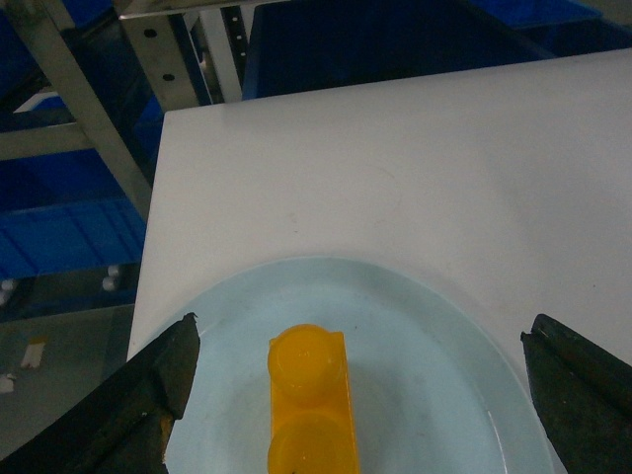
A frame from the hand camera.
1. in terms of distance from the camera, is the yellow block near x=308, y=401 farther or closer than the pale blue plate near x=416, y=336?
closer
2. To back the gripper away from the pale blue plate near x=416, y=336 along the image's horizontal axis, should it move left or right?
left
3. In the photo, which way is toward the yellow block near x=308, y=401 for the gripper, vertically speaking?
down
